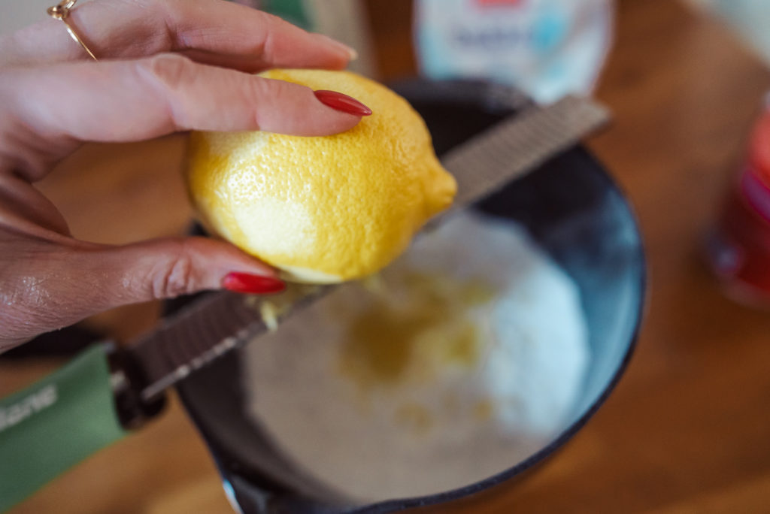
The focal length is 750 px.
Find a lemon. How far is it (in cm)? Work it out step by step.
Position in the image: (323, 185)
Endpoints: (194, 199), (448, 173)
Span in the image = √((448 - 194)² + (199 - 173)²) = 255 px
Actual span ≈ 7.2 cm
Depth = focal length · actual span / span in the image = 750 · 7.2 / 255 = 21.2 cm
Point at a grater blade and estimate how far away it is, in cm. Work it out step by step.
Position in the image: (473, 185)
Endpoints: (137, 385), (596, 104)
Span in the image = √((596 - 137)² + (385 - 104)²) = 538 px
Actual span ≈ 19.4 cm
Depth = focal length · actual span / span in the image = 750 · 19.4 / 538 = 27.0 cm
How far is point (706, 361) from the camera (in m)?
0.315
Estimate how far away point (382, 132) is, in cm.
21.3
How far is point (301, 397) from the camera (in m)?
0.312
